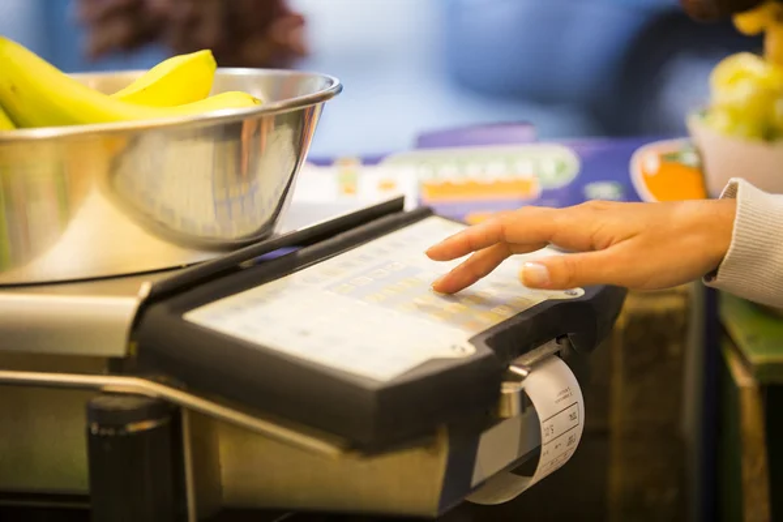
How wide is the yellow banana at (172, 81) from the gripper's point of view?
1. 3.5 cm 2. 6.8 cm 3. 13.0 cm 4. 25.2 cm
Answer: 1. 3.5 cm
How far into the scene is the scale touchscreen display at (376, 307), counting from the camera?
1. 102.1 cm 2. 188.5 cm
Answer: 1. 102.1 cm
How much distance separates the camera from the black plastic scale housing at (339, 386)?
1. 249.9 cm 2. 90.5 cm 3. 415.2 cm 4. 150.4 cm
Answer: 2. 90.5 cm
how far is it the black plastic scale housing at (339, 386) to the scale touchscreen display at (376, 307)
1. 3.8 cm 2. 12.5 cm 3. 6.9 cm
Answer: 2. 12.5 cm
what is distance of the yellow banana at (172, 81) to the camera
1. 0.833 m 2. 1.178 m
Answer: 2. 1.178 m
